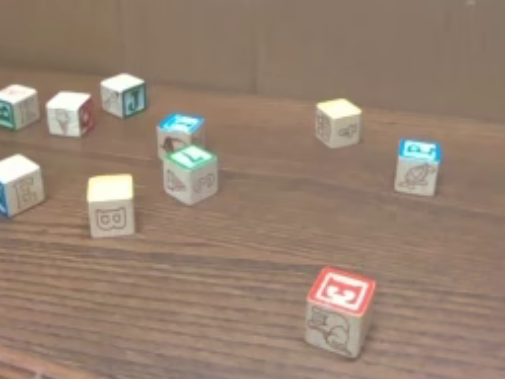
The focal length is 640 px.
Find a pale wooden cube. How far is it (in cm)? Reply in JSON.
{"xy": [342, 293], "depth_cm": 33.5}
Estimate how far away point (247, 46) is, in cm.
64.2
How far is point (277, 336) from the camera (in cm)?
34.9
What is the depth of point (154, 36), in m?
0.67
